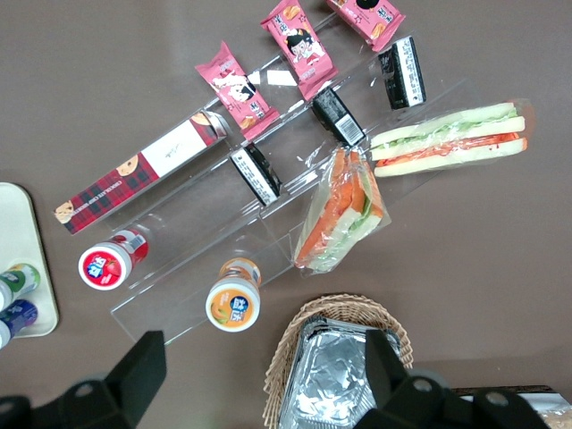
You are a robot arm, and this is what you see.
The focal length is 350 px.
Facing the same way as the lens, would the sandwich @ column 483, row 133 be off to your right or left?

right

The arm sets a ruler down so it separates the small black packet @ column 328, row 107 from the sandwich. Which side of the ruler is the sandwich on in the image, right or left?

right

